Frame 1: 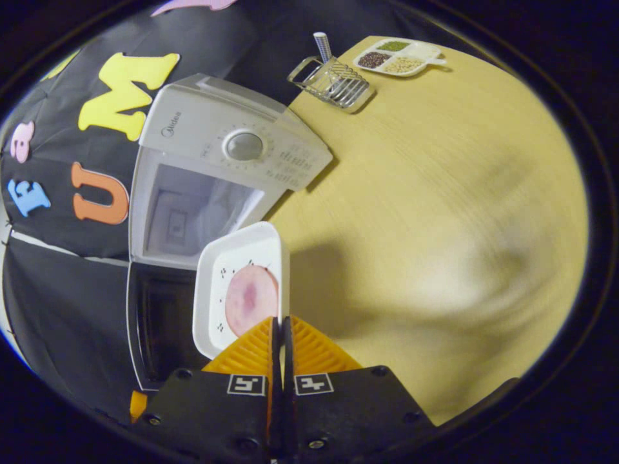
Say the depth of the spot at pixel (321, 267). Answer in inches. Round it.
11 in
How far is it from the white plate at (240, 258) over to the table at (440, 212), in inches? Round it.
9 in
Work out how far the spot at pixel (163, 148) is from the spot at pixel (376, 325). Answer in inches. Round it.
12 in
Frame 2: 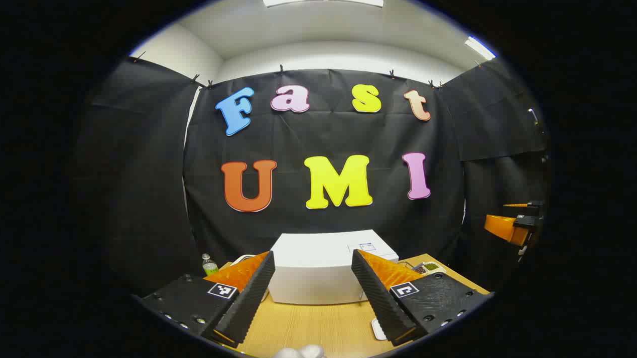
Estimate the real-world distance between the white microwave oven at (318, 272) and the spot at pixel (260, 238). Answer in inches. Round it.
19 in
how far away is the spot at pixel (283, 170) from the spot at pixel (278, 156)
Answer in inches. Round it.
3 in
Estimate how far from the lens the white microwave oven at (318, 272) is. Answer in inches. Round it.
14 in
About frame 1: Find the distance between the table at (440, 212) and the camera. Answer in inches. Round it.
7 in
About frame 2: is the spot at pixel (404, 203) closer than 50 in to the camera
yep
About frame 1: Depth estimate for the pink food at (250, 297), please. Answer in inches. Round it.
7 in
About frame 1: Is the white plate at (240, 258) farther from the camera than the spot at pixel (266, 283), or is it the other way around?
the white plate at (240, 258)
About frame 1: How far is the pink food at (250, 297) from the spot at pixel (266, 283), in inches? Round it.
1 in
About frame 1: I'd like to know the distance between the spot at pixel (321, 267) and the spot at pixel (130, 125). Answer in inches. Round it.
27 in
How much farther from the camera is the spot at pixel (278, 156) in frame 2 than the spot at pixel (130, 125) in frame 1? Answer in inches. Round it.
16 in
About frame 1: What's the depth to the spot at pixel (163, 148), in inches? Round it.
6 in
